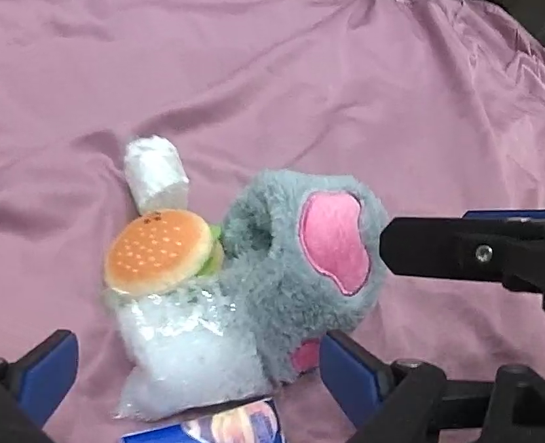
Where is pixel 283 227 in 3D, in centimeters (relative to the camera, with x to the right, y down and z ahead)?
(0.5, 0.3, 20.5)

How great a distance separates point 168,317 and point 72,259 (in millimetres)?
79

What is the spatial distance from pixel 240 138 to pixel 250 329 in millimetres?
158

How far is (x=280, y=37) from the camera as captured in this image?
1.314ft

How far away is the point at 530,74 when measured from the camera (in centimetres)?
53.4

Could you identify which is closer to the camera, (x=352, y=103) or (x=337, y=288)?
(x=337, y=288)

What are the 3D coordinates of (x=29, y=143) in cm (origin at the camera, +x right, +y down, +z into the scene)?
(-14.7, -4.9, 27.0)

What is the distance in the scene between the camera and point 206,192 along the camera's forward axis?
297mm

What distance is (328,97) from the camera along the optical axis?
1.249 feet

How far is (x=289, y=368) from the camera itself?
0.221m

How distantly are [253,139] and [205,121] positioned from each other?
0.035 metres

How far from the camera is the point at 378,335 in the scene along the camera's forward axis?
267 millimetres

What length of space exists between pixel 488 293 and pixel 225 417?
0.651ft

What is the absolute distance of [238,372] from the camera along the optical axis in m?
0.209

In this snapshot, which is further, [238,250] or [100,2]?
[100,2]

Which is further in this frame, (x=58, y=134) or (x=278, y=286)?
(x=58, y=134)

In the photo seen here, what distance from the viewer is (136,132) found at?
295 millimetres

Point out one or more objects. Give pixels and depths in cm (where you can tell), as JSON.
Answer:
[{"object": "grey plush paw", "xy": [304, 263], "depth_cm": 20.3}, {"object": "burger toy", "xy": [157, 253], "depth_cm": 22.2}, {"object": "clear bubble-wrap bag", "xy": [187, 355]}, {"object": "white wrapped roll", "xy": [155, 172], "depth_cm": 25.4}]
